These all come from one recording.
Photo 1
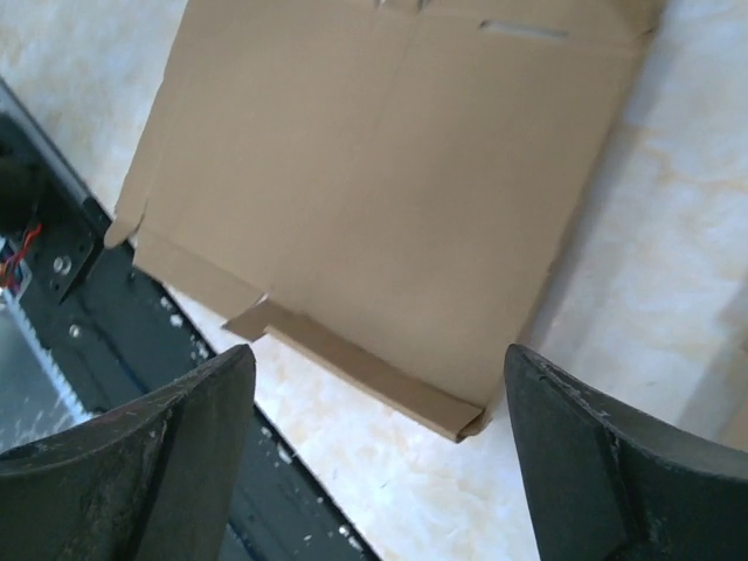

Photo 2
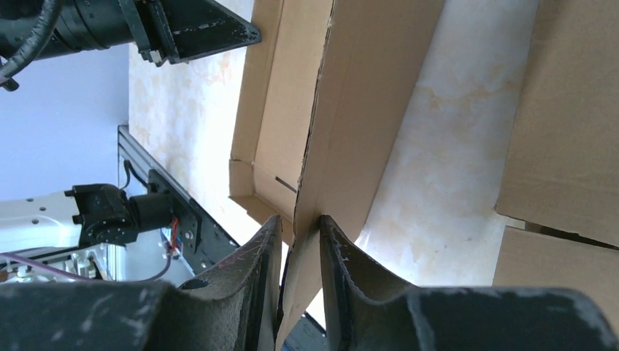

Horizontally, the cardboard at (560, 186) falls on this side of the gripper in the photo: right
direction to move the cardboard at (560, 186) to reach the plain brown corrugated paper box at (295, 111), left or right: left
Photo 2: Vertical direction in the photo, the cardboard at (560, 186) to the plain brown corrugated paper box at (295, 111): up.
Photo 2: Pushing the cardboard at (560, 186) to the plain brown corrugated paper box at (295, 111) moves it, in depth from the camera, farther
